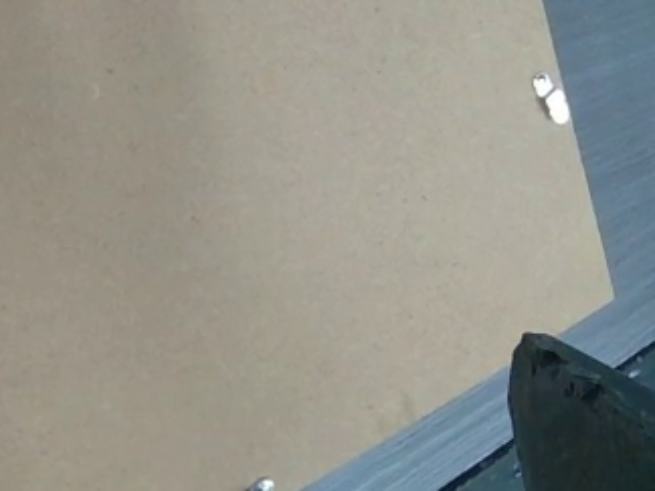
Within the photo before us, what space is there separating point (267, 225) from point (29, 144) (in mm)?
101

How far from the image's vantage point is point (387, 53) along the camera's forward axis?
0.367 meters

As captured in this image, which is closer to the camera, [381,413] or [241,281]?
[241,281]

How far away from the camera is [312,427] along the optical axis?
39.4cm

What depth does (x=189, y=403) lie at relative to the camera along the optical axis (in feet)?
1.169

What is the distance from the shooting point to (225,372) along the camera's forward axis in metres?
0.362

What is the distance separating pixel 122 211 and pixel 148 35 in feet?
0.214

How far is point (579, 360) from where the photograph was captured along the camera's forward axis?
127 millimetres

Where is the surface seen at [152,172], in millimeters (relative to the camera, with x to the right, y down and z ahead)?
(-66, -27, 324)

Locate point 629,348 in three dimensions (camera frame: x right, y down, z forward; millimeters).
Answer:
(207, 71, 618)

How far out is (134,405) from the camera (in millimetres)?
344

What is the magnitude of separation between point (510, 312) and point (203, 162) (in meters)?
0.195

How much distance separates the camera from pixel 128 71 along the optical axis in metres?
0.311

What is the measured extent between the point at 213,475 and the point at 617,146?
0.362 meters

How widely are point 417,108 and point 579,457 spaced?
27.6 centimetres

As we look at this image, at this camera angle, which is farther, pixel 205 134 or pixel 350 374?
pixel 350 374

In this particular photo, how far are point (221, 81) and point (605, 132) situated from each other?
33.2cm

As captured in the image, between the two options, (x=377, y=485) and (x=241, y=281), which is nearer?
(x=241, y=281)

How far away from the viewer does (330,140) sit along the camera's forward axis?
36.1 centimetres

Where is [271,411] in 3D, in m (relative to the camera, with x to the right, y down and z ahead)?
(-0.025, 0.072, 0.380)

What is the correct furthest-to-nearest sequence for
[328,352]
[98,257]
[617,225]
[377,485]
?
[617,225] → [377,485] → [328,352] → [98,257]

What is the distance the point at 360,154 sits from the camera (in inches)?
14.64

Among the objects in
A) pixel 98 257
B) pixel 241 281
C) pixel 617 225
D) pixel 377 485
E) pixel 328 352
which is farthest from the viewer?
pixel 617 225
